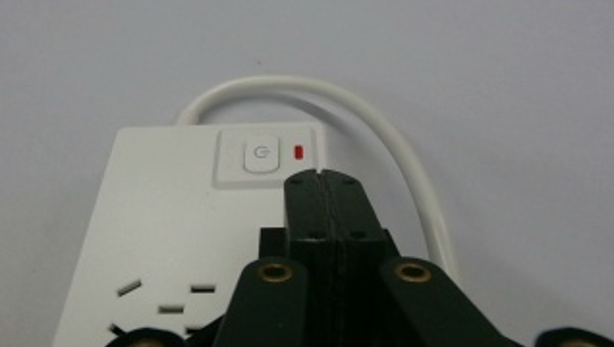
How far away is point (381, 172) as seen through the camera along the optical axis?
18.5 cm

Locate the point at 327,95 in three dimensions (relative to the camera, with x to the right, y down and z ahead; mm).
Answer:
(9, -36, 193)

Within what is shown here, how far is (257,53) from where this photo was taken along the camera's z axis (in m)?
0.233

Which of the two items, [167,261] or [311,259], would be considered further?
[167,261]

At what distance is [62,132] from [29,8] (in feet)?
0.405

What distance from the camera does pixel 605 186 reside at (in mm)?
181

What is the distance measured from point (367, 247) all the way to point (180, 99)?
16.4 centimetres

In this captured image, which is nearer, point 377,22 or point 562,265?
point 562,265

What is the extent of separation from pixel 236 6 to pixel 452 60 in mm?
133

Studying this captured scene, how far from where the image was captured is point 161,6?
0.261 m

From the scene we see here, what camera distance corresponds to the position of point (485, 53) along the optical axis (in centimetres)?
23.2

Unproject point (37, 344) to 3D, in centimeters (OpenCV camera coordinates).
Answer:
(-9.3, 5.9, 13.9)

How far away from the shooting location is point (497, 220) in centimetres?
17.1

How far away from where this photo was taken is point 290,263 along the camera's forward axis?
0.073m

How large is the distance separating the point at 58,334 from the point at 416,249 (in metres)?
0.125

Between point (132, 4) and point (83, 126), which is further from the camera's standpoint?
point (132, 4)

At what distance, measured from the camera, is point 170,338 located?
0.057 m

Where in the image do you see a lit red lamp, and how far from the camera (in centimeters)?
[300, 151], 15.7 centimeters
